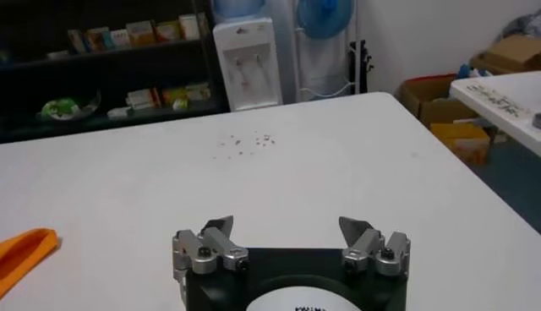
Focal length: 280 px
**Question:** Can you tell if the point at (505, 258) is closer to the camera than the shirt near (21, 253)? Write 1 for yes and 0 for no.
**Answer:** 1

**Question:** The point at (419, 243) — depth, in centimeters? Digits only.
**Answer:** 28.8

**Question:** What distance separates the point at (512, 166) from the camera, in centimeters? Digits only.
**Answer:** 143.1

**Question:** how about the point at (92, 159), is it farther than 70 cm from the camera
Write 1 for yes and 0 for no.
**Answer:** 0

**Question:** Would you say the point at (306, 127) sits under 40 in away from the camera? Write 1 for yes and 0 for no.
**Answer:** 1

